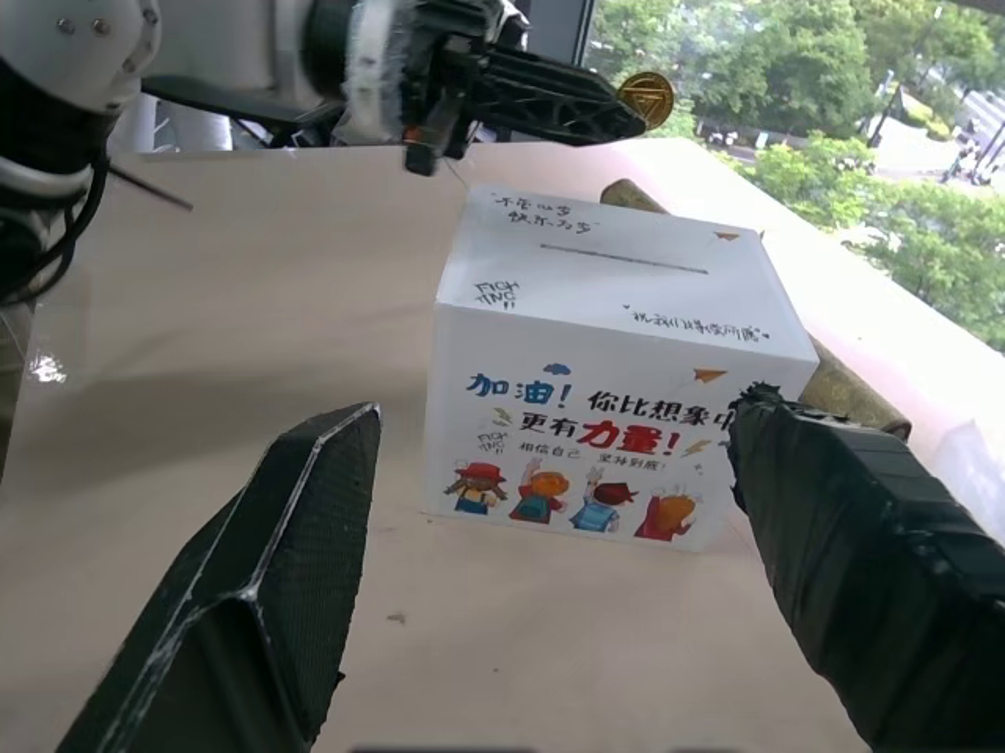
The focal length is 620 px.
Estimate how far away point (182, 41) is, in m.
0.24
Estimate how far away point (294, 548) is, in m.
0.07
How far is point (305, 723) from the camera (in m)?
0.07
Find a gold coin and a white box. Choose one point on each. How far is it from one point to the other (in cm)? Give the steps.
Gold coin: pixel (644, 96), depth ≈ 29.9 cm
White box: pixel (614, 392), depth ≈ 29.9 cm
Gap in the image plane ≈ 14.5 cm
Depth gap = 29.9 - 29.9 = 0.0 cm
Distance = √(gap in the image plane² + depth gap²) = √(14.5² + 0.0²) = 14.5 cm
